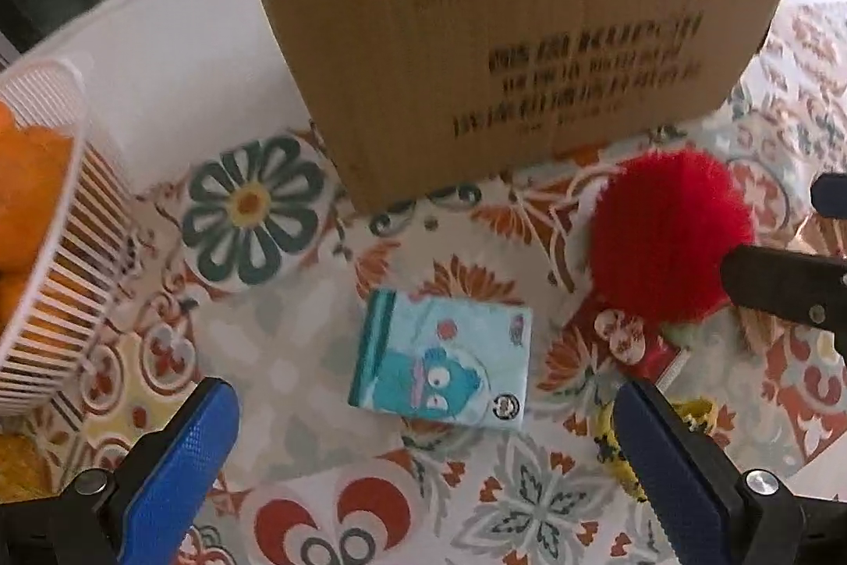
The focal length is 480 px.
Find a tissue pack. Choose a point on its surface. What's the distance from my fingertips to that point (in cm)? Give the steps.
Where the fingertips would meet: at (425, 374), depth ≈ 13.1 cm
Tissue pack: at (444, 360), depth ≈ 18.8 cm
Forward = object depth − fingertip depth = 18.8 − 13.1 = 5.7 cm
Right of the fingertips ≈ 0.8 cm
Down from the fingertips ≈ 0.9 cm
Distance = √(forward² + right² + down²) = √(5.7² + 0.8² + 0.9²) = 5.8 cm
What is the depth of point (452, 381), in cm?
18.4
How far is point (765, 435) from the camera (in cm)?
18.2
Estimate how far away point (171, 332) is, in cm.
23.3
